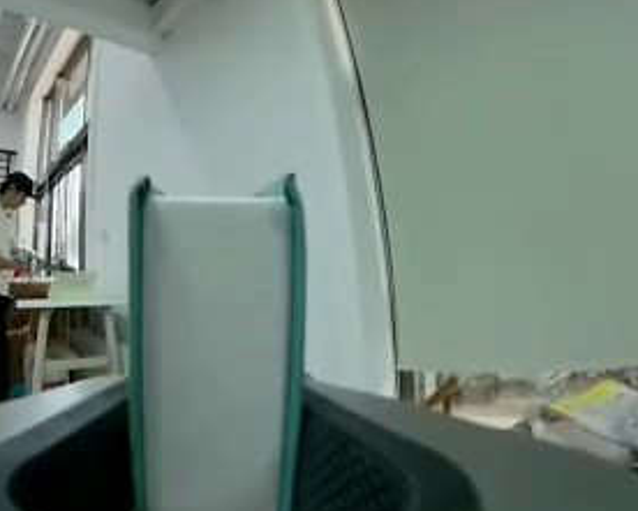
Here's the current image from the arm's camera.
The estimated depth of the surface at x=102, y=135 from the camera is 2.36 m.
The camera is separated from the surface at x=218, y=49 by 1.55 m.
Behind the surface at x=426, y=294, at a greater camera distance, sits the surface at x=28, y=40, by 2.22 m.
Looking at the surface at x=352, y=304 and the surface at x=125, y=179, the one further back is the surface at x=125, y=179.
The distance from the surface at x=218, y=49 to the surface at x=102, y=135 is 1.50 m.
